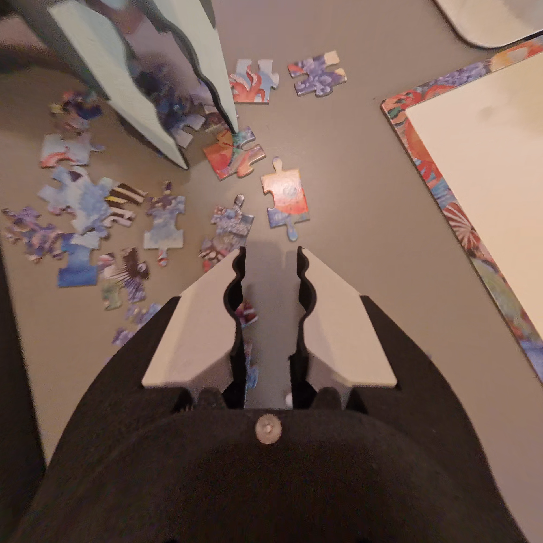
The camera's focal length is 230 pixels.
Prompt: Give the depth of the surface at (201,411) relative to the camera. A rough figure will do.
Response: About 5 cm from the camera.

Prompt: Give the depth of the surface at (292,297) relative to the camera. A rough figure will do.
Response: About 18 cm from the camera.

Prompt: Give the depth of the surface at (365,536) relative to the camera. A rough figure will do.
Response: About 4 cm from the camera.

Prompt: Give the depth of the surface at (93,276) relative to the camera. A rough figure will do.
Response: About 19 cm from the camera.

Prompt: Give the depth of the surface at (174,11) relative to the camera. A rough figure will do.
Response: About 14 cm from the camera.

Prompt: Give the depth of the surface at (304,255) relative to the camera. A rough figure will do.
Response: About 12 cm from the camera.

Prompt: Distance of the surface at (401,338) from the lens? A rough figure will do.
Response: Roughly 8 cm.

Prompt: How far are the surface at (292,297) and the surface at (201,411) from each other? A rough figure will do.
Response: About 13 cm.

